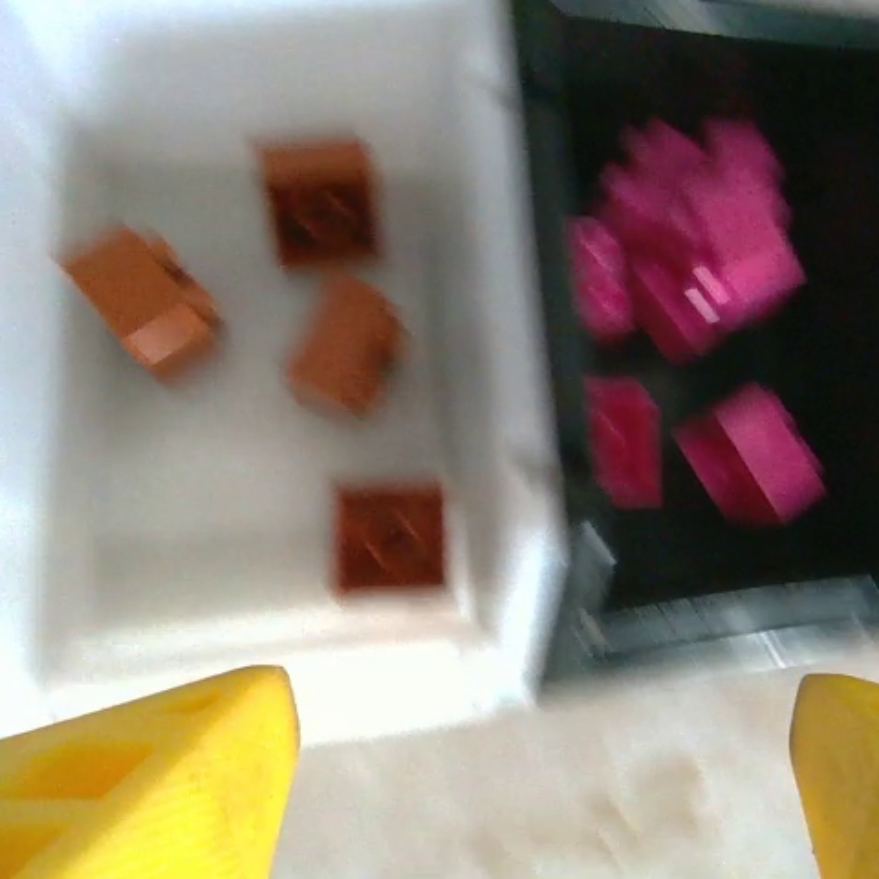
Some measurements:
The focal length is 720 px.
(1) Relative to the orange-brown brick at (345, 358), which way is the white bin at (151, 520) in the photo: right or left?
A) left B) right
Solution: A)
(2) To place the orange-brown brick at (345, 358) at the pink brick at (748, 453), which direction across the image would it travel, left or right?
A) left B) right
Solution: B)
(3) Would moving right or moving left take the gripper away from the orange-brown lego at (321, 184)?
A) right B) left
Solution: A)
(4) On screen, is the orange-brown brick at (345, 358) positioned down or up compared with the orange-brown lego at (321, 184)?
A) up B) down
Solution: B)
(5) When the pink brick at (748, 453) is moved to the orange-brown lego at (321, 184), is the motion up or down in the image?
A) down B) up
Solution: B)
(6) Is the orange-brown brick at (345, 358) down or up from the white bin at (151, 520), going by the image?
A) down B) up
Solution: B)
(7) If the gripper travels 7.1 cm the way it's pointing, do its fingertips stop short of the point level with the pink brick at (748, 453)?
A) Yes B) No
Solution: A)
